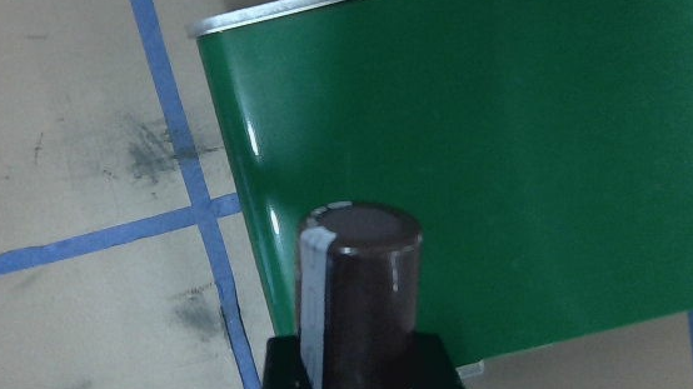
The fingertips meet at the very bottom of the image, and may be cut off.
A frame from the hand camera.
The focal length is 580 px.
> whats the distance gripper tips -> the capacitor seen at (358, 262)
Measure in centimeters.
4.9 cm
